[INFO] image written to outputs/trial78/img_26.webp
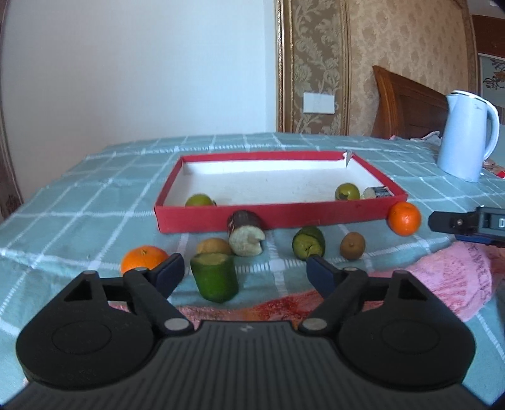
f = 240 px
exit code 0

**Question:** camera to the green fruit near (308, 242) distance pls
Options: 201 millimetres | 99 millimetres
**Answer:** 201 millimetres

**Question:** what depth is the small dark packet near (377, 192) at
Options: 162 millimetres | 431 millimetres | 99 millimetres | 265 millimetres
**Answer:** 265 millimetres

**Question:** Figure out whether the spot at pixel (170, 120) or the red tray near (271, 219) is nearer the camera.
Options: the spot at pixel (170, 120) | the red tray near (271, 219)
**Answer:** the red tray near (271, 219)

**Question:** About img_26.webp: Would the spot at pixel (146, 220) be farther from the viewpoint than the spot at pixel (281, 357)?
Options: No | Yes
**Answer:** Yes

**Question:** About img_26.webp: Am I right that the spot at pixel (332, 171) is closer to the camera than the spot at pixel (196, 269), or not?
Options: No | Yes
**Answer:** No

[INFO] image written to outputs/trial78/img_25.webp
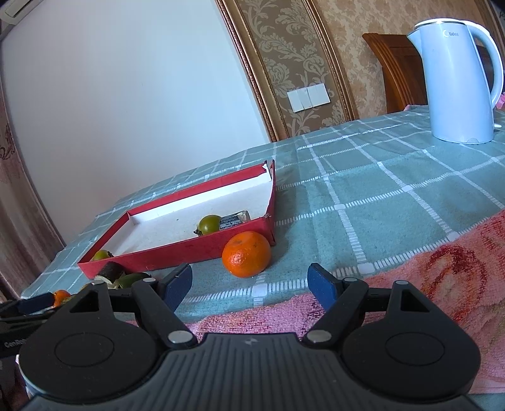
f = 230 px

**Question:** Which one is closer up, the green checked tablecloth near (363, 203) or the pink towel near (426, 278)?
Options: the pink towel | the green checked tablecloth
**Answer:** the pink towel

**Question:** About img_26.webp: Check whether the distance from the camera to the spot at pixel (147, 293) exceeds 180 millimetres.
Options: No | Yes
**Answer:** No

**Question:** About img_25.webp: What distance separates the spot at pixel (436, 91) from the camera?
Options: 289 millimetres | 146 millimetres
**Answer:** 289 millimetres

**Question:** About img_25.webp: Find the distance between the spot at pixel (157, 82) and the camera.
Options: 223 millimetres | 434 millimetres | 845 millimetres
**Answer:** 845 millimetres

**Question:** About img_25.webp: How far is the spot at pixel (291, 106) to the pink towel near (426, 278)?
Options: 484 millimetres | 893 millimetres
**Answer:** 893 millimetres

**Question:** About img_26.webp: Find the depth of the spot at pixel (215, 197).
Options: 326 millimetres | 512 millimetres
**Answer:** 326 millimetres

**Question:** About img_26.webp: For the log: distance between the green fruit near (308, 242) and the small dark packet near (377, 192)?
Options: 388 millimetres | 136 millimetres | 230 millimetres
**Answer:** 136 millimetres

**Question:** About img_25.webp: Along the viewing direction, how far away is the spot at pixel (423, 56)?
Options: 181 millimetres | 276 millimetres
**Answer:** 276 millimetres

